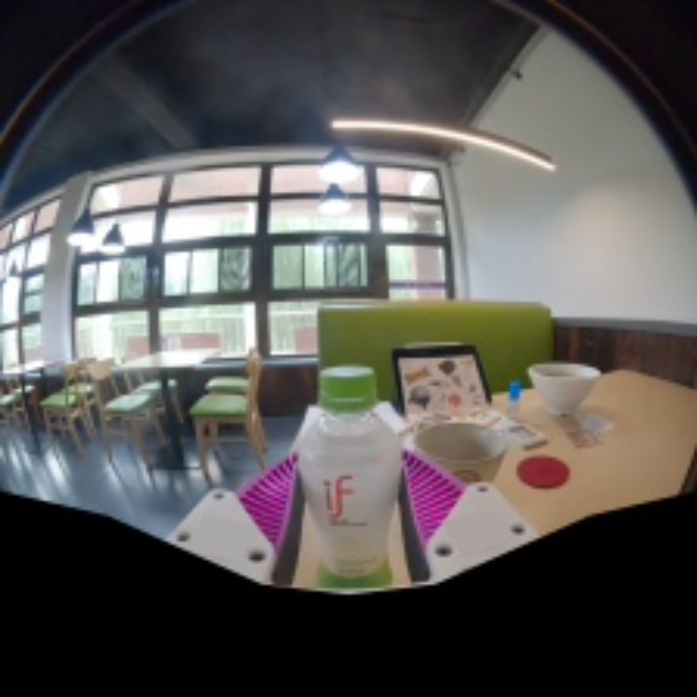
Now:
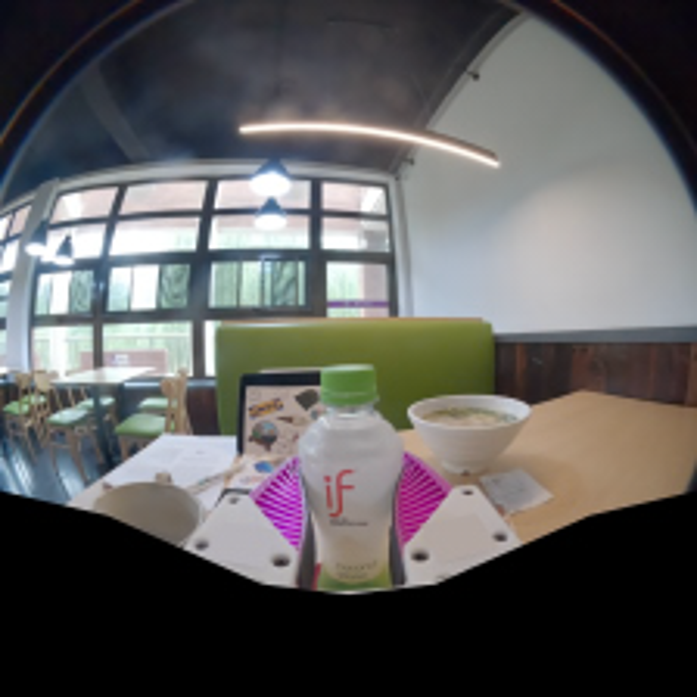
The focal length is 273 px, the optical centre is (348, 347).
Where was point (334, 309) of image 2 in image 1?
[395, 290]
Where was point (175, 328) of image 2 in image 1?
[238, 310]
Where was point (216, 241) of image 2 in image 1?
[274, 225]
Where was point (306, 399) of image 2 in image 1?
[446, 367]
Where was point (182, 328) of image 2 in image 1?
[244, 309]
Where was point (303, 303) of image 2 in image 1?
[365, 284]
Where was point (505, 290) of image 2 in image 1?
[558, 278]
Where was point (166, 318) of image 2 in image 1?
[228, 301]
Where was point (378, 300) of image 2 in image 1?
[436, 281]
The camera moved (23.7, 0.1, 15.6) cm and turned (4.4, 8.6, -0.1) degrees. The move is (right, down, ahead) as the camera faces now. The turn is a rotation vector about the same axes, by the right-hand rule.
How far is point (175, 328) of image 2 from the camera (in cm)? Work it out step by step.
Match in image 1: (238, 310)
Lens distortion: too large to triangulate
Estimated depth: about 261.3 cm
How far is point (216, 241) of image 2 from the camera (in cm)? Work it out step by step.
Match in image 1: (274, 225)
Lens distortion: too large to triangulate
Estimated depth: about 271.3 cm
